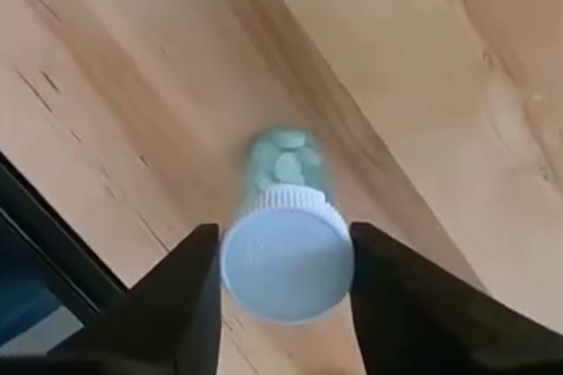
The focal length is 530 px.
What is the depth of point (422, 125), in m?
0.145
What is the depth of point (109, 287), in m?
0.168
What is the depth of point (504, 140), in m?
0.145
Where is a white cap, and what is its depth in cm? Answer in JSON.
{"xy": [286, 252], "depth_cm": 9.5}
